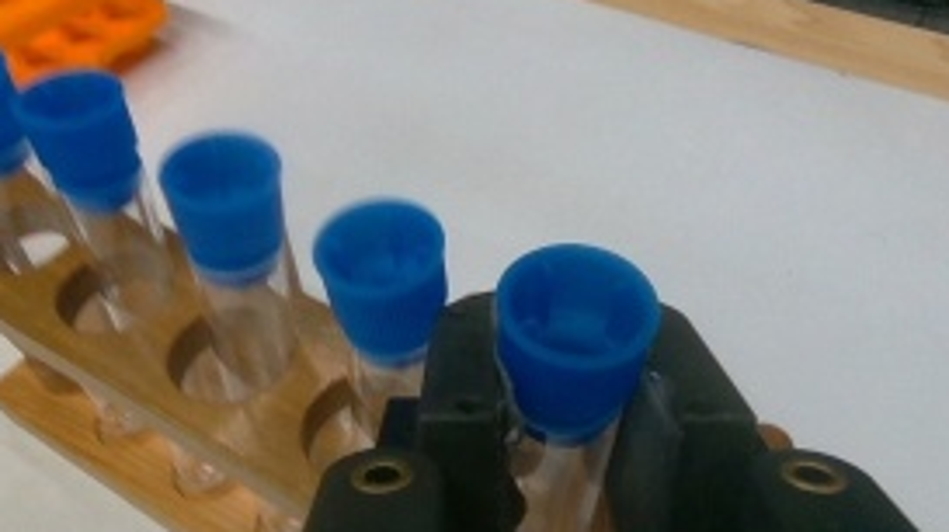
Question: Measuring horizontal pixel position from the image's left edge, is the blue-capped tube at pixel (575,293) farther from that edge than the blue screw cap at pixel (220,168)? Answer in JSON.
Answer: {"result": "yes"}

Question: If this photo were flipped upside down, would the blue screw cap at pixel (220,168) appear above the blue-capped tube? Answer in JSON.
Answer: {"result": "no"}

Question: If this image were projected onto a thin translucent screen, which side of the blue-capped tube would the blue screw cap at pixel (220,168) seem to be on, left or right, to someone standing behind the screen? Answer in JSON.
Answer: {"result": "right"}

